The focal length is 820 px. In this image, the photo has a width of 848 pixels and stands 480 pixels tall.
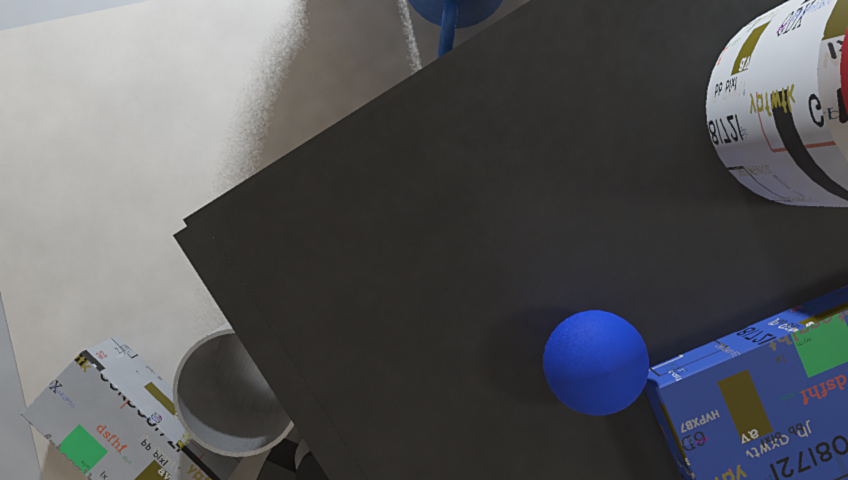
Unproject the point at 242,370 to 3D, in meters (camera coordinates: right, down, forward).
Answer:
(-0.143, 0.103, 0.645)

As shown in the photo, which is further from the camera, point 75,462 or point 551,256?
point 75,462

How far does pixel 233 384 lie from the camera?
25.44 inches

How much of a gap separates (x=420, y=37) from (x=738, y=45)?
342mm

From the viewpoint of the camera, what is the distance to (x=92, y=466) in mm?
583

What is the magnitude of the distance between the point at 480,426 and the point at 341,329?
75 mm

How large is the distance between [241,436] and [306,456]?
66 mm

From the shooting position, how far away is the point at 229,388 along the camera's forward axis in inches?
25.44

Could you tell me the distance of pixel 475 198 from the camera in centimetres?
35.6

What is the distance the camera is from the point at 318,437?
0.362 metres

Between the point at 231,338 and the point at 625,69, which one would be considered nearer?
the point at 625,69

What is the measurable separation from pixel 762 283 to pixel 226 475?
41.4 centimetres

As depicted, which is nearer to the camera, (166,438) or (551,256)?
(551,256)

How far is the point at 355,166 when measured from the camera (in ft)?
1.166

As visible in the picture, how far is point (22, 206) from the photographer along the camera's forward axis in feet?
2.109

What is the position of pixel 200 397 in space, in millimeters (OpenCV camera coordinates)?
(-162, 114, 591)

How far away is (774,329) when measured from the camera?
34.0cm

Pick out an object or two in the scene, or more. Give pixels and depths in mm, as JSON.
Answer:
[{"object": "ball", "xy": [596, 363], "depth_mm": 317}]
